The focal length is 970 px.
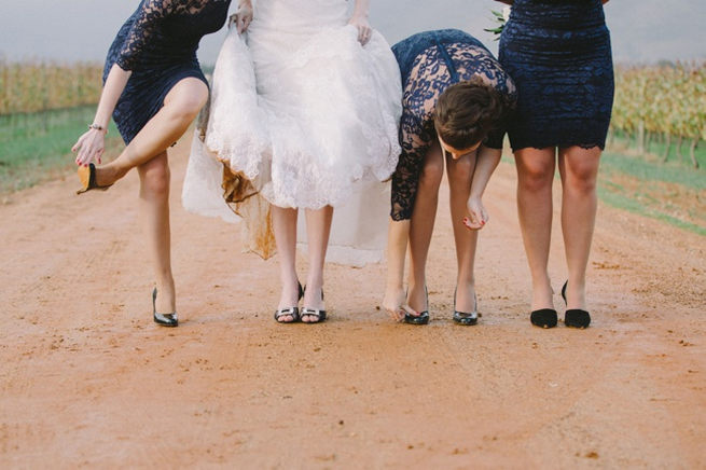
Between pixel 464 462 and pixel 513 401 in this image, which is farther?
pixel 513 401

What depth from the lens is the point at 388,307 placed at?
207 inches

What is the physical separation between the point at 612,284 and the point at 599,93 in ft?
7.07

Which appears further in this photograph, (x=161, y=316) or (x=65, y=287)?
(x=65, y=287)

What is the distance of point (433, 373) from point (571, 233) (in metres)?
1.51

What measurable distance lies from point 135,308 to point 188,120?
1.45 m

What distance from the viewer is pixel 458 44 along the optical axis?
508 centimetres

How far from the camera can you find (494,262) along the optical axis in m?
7.79

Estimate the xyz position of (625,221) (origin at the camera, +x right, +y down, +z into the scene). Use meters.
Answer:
(3.10, -0.15, 11.05)

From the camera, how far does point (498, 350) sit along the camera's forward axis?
4.64 metres

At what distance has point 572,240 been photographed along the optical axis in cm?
532

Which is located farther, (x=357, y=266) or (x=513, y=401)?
(x=357, y=266)

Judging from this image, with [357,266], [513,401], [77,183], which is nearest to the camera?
[513,401]

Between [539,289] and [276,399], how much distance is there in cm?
198

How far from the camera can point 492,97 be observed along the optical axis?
464 cm

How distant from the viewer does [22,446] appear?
336cm

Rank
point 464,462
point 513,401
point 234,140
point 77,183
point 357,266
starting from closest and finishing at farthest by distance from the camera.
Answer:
point 464,462 → point 513,401 → point 234,140 → point 357,266 → point 77,183

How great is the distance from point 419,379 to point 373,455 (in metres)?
0.96

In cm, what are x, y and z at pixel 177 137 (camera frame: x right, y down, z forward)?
(-93, -52, 512)

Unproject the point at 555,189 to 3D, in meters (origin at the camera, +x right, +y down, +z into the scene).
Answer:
(3.10, -0.70, 14.84)

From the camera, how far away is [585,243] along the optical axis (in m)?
5.32

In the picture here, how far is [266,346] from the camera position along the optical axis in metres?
4.75

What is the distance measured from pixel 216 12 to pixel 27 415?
2.28 meters
